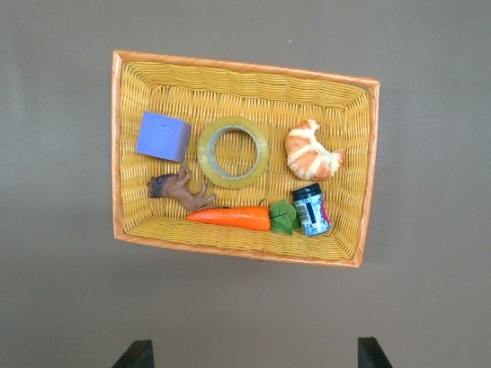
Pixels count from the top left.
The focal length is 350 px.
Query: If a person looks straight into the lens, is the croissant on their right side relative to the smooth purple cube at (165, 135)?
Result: no
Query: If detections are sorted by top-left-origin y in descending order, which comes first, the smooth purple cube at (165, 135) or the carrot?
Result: the carrot
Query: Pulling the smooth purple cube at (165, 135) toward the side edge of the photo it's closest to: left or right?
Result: left
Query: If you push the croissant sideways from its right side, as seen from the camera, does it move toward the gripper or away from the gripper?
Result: toward the gripper
